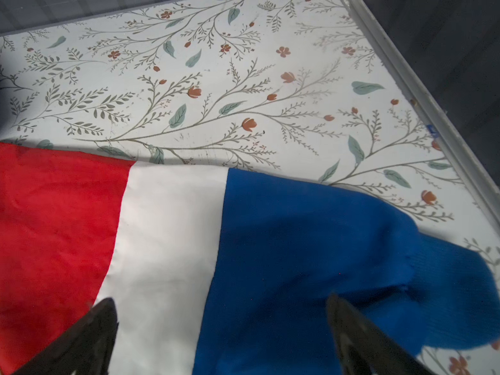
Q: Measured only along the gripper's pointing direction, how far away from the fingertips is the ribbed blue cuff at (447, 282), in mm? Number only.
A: 39
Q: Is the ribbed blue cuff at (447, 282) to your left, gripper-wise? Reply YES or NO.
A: NO
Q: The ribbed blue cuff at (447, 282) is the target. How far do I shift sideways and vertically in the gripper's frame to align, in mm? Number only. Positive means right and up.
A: [143, -26]
